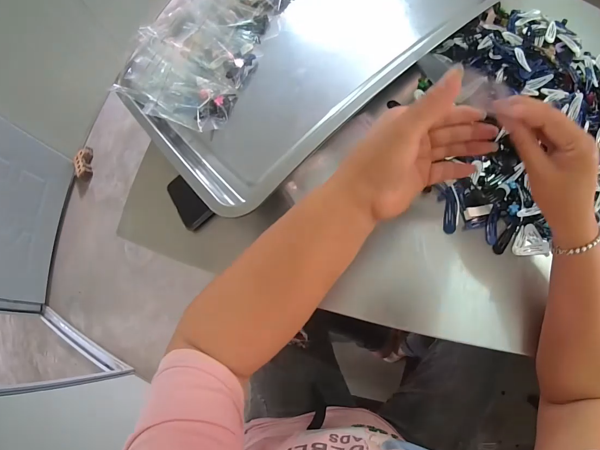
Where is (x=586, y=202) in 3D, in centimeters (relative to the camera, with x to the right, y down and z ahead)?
(22.6, -2.1, 19.4)

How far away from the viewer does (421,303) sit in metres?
0.33

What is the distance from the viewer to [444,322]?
31.7 centimetres

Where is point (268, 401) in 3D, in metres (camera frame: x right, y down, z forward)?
(-0.066, 0.290, 0.501)

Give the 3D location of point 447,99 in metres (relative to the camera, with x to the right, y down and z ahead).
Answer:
(0.099, -0.089, 0.204)

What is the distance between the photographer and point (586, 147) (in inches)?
6.97

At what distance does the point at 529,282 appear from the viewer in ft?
1.00

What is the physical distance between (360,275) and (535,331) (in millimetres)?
218

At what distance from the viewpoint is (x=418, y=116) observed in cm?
21.3

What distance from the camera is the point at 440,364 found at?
1.515ft

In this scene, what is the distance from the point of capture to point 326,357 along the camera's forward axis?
54.8cm

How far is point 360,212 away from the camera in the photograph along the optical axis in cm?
25.4

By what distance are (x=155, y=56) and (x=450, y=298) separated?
489mm

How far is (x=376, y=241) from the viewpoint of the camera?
0.36 metres

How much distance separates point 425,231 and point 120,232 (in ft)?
1.39
